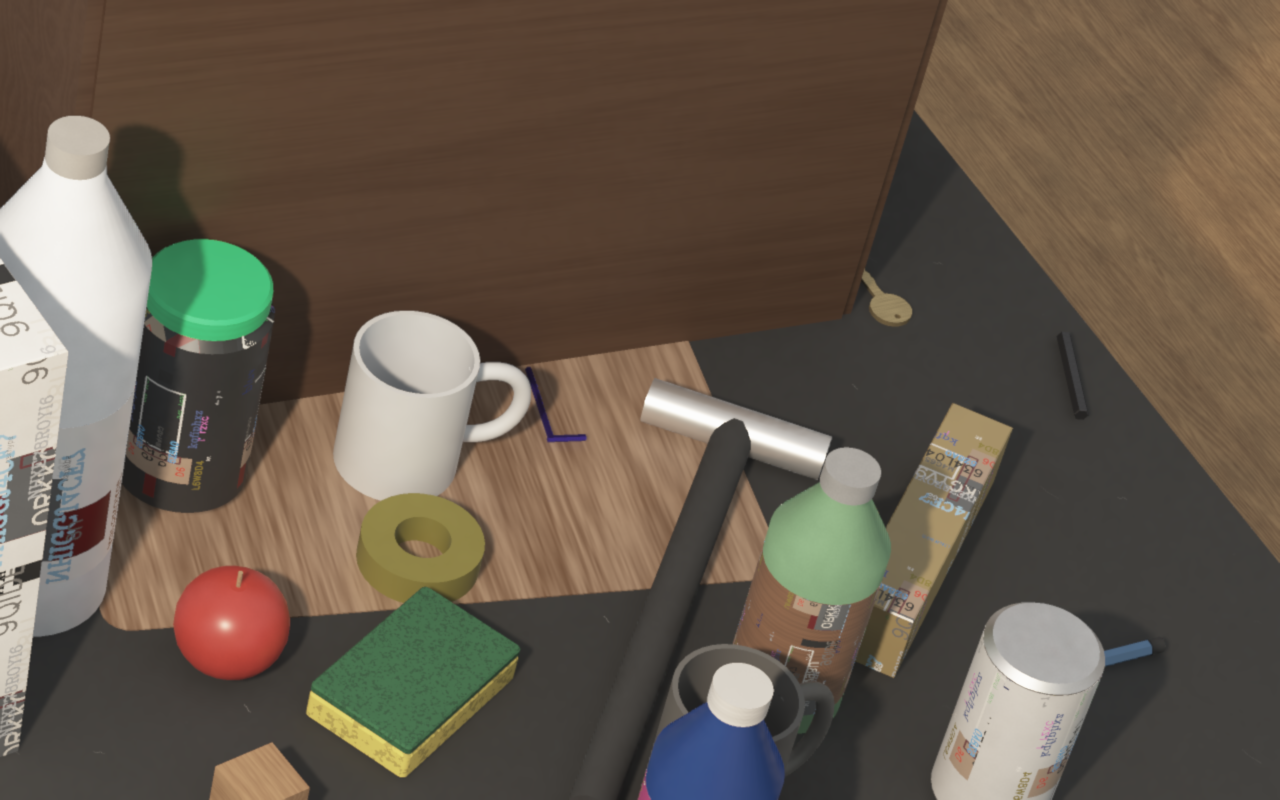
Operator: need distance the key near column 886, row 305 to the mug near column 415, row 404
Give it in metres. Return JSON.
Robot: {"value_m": 0.38}
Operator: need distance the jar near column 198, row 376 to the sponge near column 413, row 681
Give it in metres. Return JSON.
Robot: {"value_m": 0.20}
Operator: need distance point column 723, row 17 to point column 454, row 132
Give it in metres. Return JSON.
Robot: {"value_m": 0.16}
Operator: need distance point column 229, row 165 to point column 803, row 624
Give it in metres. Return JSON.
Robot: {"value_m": 0.40}
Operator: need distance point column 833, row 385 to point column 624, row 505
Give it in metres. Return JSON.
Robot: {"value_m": 0.18}
